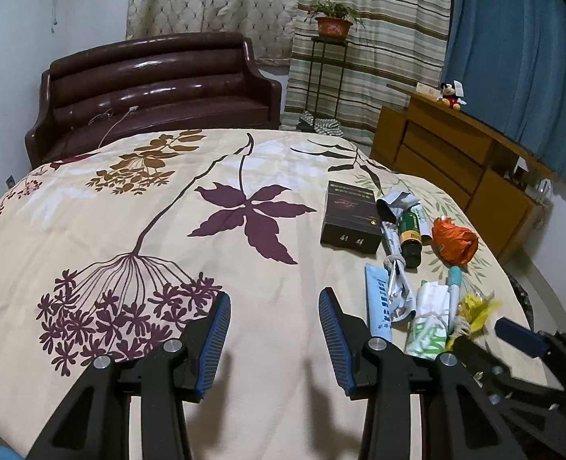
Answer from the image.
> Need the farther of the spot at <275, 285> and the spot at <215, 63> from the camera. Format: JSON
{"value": "spot at <215, 63>"}
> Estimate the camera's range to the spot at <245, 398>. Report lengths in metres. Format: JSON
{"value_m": 0.117}
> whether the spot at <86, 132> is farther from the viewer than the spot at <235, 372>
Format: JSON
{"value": true}
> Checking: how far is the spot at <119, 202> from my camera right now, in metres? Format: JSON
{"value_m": 0.239}
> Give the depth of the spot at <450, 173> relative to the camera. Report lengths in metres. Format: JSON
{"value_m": 1.201}
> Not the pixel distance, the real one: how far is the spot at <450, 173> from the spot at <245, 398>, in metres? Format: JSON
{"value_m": 1.549}
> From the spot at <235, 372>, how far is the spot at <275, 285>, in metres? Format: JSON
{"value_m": 0.074}
